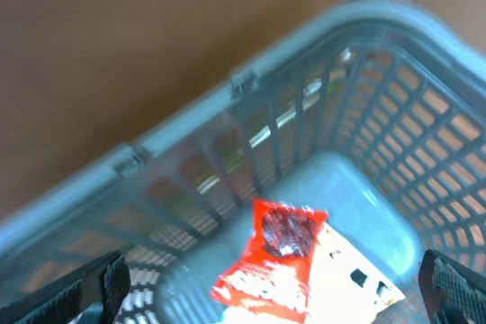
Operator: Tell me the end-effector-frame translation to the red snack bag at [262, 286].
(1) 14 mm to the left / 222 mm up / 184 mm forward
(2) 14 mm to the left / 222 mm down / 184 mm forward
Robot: (2)
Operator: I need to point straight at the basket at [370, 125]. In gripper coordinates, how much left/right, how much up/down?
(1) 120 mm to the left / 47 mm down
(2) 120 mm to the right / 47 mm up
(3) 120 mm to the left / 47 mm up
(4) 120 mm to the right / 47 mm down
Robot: (4)
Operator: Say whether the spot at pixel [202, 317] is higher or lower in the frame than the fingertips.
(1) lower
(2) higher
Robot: (1)
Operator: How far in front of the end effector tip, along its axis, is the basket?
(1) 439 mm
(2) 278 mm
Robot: (2)
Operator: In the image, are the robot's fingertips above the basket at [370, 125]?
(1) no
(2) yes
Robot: (1)
